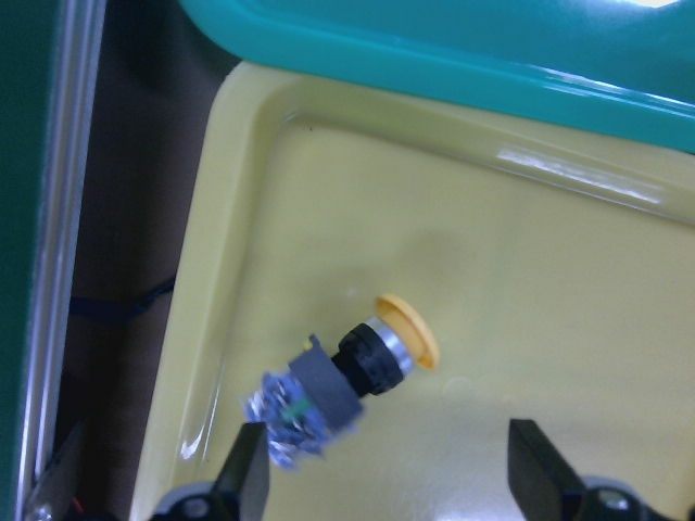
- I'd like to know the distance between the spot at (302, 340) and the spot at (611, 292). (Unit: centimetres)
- 15.5 cm
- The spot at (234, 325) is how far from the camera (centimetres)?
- The depth is 22.1 cm.
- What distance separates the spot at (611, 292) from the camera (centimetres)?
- Around 25.0 cm.
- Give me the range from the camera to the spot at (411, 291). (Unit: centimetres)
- Looks like 23.2 cm.
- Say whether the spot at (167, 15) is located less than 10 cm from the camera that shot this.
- no
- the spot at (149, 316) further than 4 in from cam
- yes
